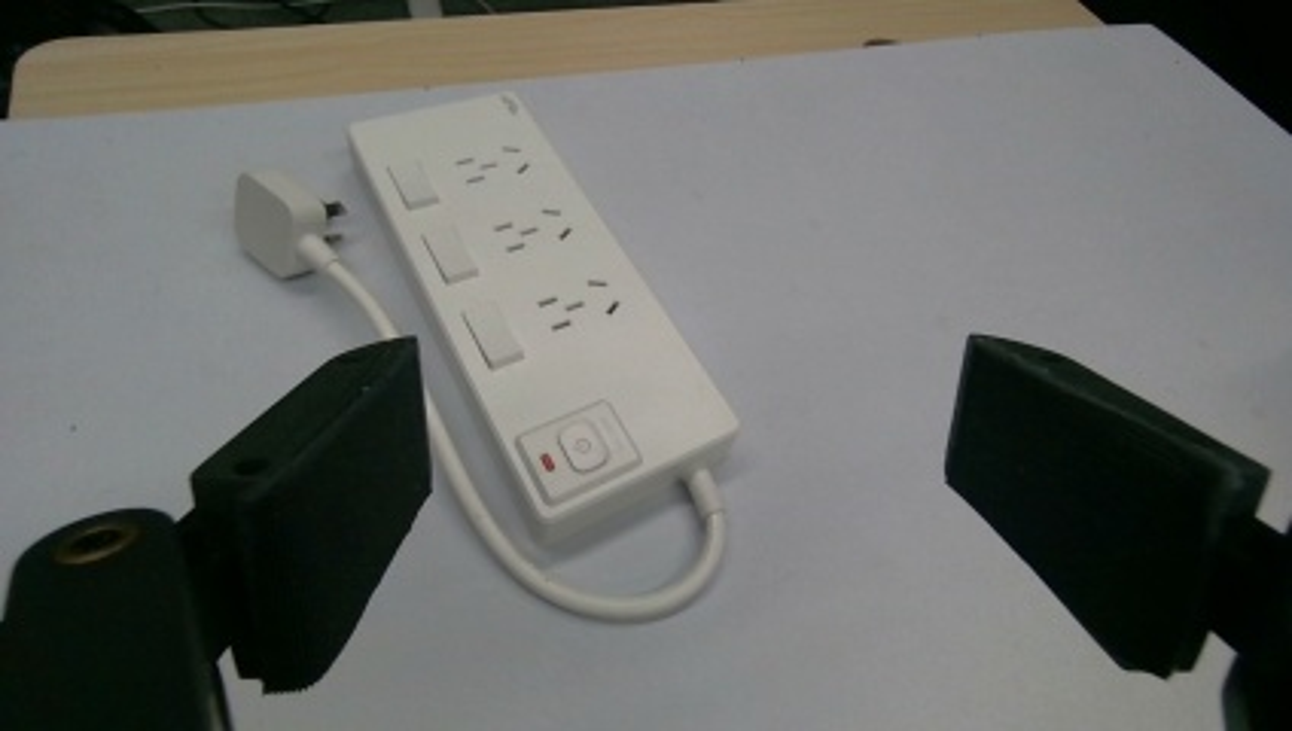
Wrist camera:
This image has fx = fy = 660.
Query: What's the grasp width for the white power strip? Answer in centimetres. Leave out the unit.
Result: 8.2
